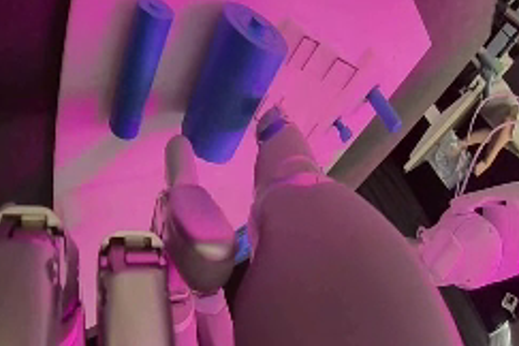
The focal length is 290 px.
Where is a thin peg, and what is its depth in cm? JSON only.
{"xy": [142, 65], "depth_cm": 9.8}
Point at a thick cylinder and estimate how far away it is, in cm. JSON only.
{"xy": [236, 80], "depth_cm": 11.4}
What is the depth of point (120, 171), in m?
0.156
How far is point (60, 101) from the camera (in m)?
0.101
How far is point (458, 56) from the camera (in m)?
0.428
